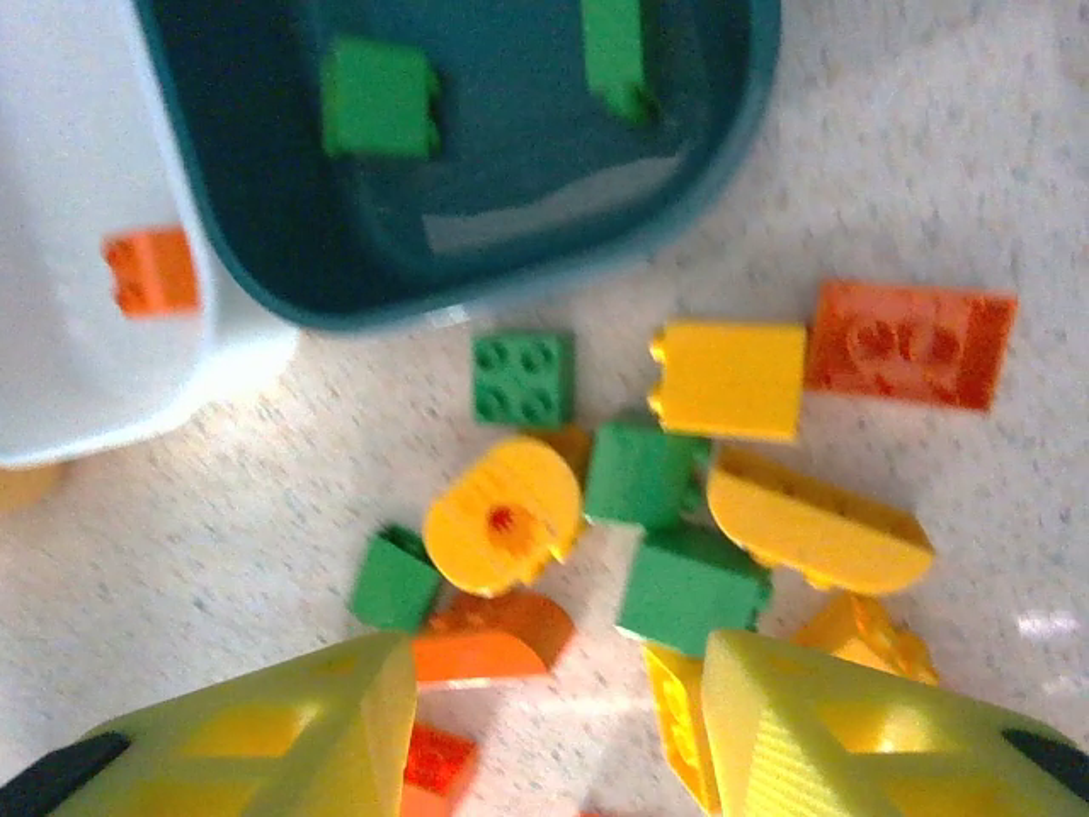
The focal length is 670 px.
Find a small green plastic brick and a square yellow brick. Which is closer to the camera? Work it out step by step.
Small green plastic brick: pixel (523, 370), depth ≈ 21.9 cm
Square yellow brick: pixel (732, 375), depth ≈ 18.7 cm
Comparison: 18.7 < 21.9
Closer to the camera: square yellow brick
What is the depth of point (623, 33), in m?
0.176
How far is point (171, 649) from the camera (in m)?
0.333
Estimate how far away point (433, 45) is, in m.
0.225
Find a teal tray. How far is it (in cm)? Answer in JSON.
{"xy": [541, 191], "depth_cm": 22.3}
